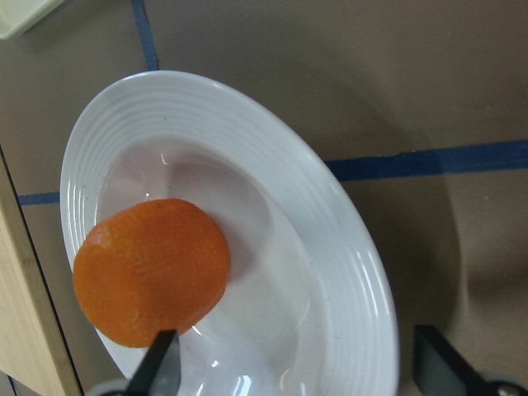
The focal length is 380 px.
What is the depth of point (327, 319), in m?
0.156
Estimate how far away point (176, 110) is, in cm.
17.0
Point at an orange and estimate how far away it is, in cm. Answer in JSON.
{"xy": [151, 267], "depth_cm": 16.6}
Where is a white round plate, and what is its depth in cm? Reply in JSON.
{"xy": [301, 325], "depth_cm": 19.3}
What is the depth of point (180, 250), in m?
0.175
